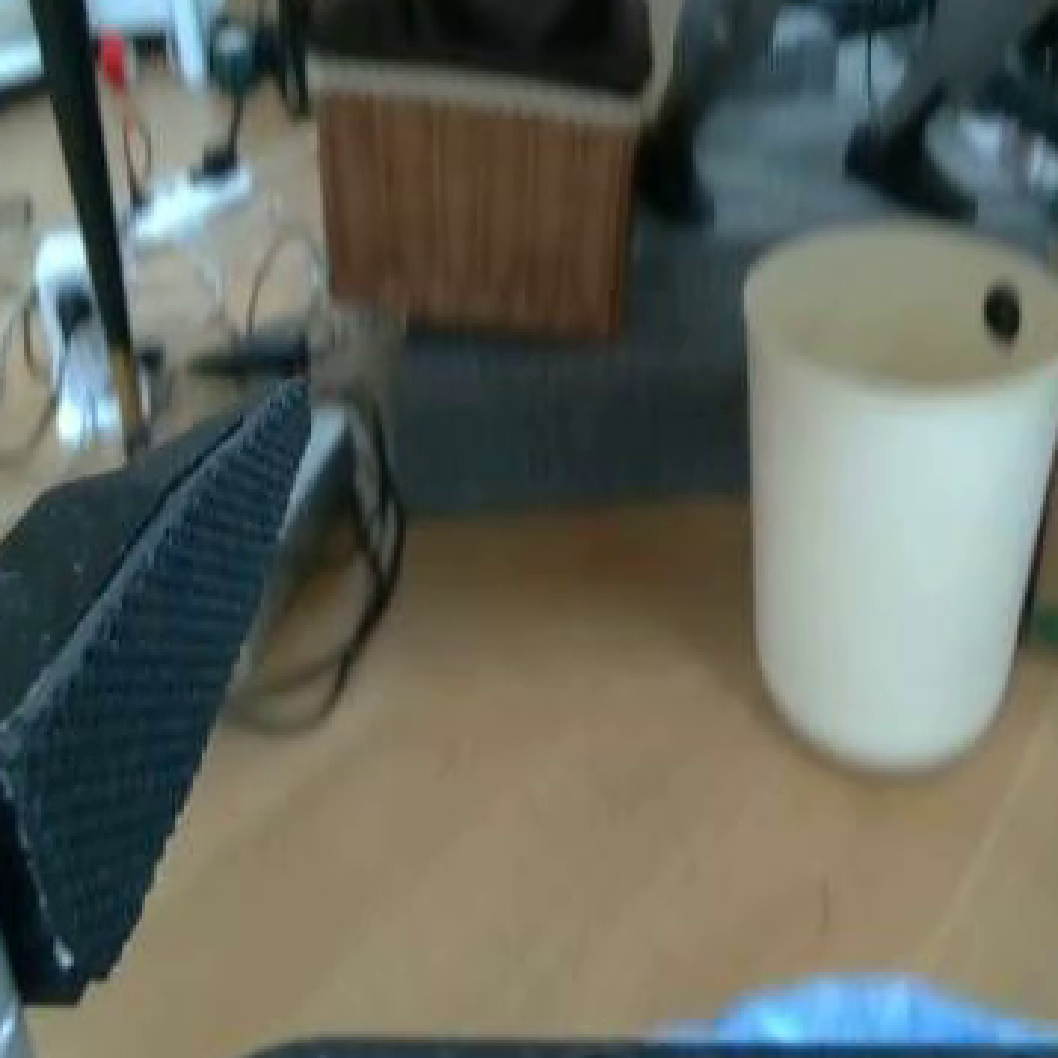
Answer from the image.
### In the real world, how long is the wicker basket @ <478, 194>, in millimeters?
It's about 290 millimeters long.

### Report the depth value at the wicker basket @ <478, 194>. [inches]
The wicker basket @ <478, 194> sits about 35.9 inches away.

